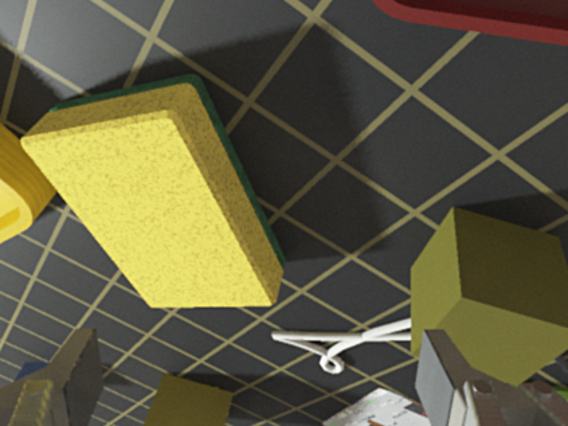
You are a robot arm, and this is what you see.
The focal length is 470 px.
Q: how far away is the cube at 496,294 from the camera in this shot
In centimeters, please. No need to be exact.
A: Depth: 17 centimeters.
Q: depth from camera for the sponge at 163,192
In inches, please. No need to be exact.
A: That's 7 inches.
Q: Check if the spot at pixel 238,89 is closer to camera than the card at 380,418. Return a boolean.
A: true
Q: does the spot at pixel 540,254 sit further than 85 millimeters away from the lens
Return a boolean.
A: true
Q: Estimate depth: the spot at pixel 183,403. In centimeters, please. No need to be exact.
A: 36 centimeters or so.
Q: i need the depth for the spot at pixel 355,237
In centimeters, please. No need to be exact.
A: About 22 centimeters from the camera.
